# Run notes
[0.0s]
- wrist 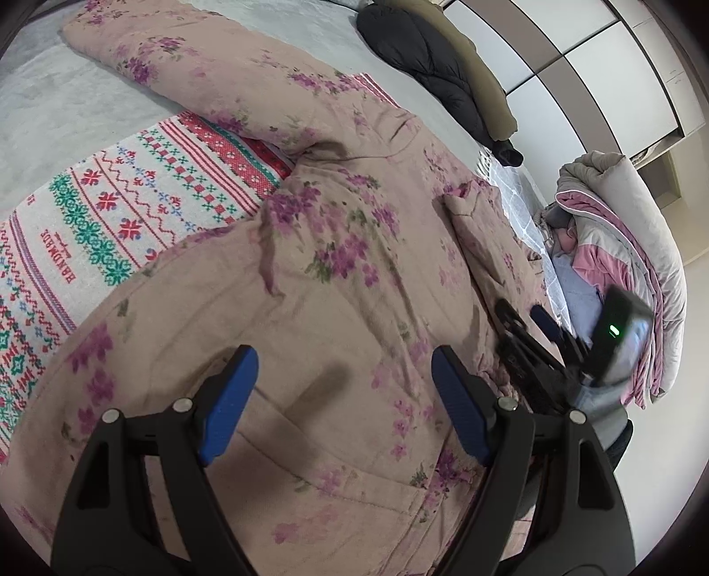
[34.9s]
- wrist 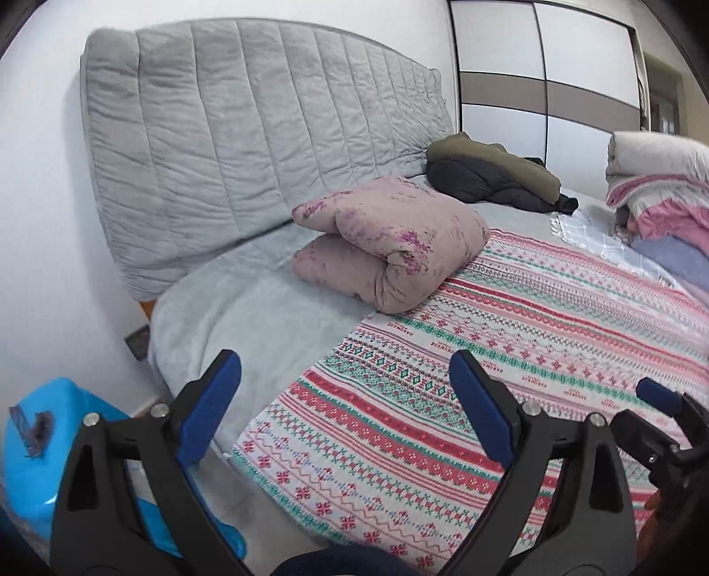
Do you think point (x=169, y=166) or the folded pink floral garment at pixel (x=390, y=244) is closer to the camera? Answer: The folded pink floral garment at pixel (x=390, y=244).
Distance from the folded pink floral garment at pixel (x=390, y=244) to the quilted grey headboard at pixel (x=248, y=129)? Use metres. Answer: 0.433m.
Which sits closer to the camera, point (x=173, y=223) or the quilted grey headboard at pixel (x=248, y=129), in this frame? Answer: Point (x=173, y=223).
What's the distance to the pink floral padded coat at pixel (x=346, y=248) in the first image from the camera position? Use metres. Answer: 0.165m.
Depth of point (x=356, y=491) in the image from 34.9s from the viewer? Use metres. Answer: 0.207m.
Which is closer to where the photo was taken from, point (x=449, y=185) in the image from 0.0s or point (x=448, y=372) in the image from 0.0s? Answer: Point (x=448, y=372) in the image from 0.0s.
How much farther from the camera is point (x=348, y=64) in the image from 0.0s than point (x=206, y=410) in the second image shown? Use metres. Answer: 0.279m.
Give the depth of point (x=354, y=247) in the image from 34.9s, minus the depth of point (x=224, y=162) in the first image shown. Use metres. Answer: 0.269m.
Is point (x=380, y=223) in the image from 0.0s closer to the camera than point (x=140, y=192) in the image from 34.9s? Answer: Yes.
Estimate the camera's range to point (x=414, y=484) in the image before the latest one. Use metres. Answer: 0.145m.
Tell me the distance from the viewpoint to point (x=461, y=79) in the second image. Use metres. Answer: 1.660m.
